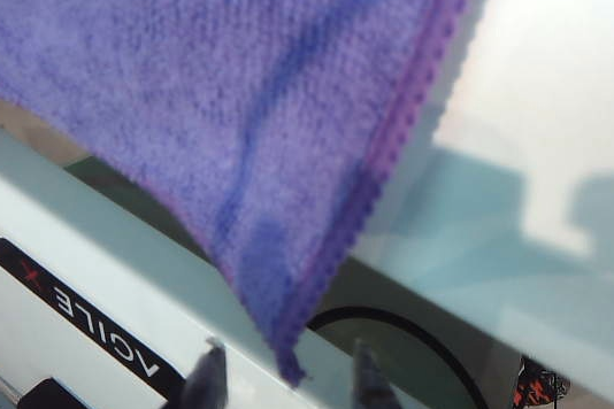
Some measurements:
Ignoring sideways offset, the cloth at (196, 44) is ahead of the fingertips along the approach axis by 28 millimeters.
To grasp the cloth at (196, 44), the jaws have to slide left.
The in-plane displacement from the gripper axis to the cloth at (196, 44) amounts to 18 millimeters left and 48 millimeters up.
